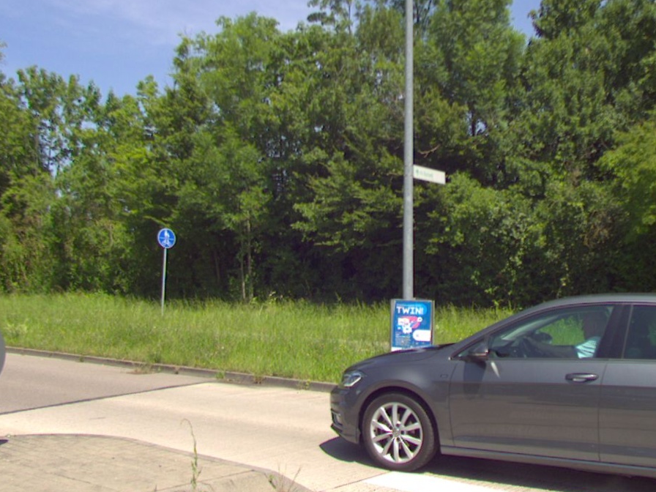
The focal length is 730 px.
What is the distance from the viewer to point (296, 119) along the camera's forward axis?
25.5 metres

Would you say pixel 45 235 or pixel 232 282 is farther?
pixel 45 235

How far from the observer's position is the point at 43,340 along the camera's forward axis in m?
16.3

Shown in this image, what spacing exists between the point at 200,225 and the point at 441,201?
9.99m

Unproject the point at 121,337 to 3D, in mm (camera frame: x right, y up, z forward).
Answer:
(-4258, -1845, 14968)

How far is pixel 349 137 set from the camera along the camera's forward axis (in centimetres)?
2523

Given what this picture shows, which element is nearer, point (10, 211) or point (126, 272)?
point (126, 272)

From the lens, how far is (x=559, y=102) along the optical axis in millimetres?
20878

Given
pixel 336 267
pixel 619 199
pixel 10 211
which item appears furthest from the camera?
pixel 10 211

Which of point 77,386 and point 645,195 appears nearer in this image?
point 77,386

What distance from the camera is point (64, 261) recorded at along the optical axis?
117 feet

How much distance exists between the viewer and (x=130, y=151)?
32520mm

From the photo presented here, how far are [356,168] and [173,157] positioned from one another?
9.04 meters

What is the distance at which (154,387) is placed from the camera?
455 inches

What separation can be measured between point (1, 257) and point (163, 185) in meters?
19.5

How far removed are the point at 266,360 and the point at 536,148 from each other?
38.8 feet

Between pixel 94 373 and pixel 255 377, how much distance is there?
364cm

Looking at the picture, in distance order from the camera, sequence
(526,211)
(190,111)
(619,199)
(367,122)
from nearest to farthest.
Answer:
(619,199)
(526,211)
(367,122)
(190,111)

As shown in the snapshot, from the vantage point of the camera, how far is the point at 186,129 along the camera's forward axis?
26.9 meters

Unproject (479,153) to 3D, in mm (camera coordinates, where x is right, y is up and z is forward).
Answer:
(4364, 2609, 21197)

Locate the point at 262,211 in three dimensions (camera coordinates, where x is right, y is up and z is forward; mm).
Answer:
(-2458, 1235, 27440)

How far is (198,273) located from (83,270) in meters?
7.97

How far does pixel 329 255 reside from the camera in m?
23.9
